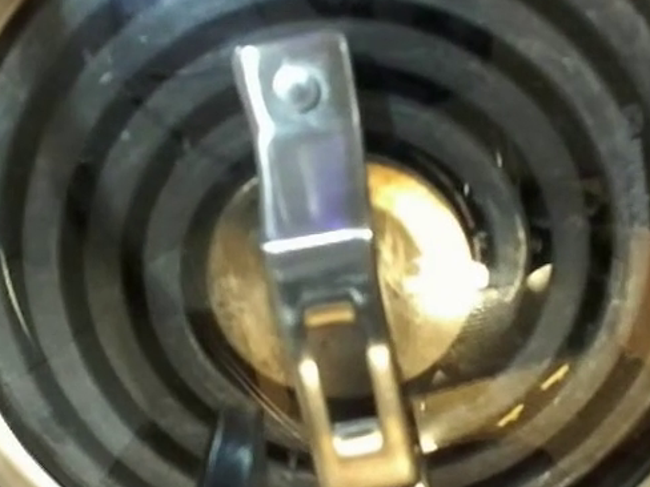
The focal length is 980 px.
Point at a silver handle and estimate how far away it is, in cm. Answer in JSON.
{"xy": [295, 69], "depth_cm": 16.3}
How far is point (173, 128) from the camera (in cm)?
18.3
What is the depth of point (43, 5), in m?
0.173
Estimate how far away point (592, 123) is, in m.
0.182
